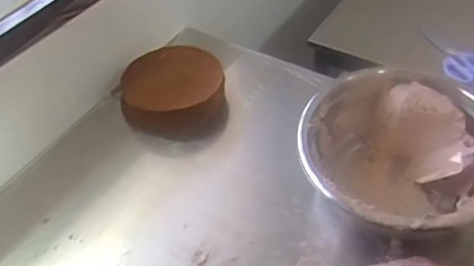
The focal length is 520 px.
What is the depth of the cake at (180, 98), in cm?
86.5
